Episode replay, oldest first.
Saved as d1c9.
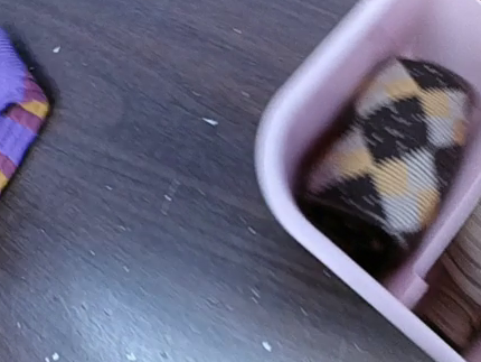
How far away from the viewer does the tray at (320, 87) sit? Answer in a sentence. In this image, the depth of the tray at (320, 87) is roughly 4.3 inches.
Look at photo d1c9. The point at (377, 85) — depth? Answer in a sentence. In camera coordinates, the point at (377, 85) has a depth of 5.5 inches.
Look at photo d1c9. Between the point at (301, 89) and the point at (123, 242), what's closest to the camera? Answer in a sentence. Between the point at (301, 89) and the point at (123, 242), the one closer to the camera is the point at (301, 89).
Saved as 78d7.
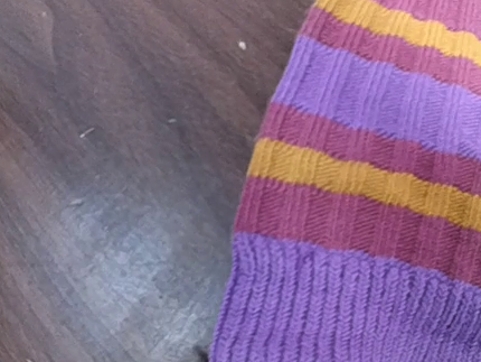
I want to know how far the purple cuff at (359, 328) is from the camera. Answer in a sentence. The depth of the purple cuff at (359, 328) is 3.4 inches.
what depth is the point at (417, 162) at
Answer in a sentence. The point at (417, 162) lies at roughly 3.7 inches from the camera.
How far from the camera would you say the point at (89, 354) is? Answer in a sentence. Seen from the camera, the point at (89, 354) lies at a depth of 3.9 inches.
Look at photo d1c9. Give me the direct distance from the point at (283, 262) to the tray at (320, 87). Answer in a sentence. The vector from the point at (283, 262) to the tray at (320, 87) has a length of 3.8 inches.
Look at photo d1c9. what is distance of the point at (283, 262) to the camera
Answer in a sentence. Measured from the camera, the point at (283, 262) is 7.1 inches away.
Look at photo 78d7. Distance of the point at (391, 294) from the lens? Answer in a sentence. In camera coordinates, the point at (391, 294) has a depth of 3.5 inches.
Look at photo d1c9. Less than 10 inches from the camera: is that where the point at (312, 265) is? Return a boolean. true
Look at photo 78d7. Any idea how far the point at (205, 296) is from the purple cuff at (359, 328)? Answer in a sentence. The segment joining the point at (205, 296) and the purple cuff at (359, 328) has a length of 1.7 inches.
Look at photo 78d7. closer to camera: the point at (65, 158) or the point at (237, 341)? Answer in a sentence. Comparing how far the point at (65, 158) and the point at (237, 341) are from the camera, the nearer is the point at (237, 341).
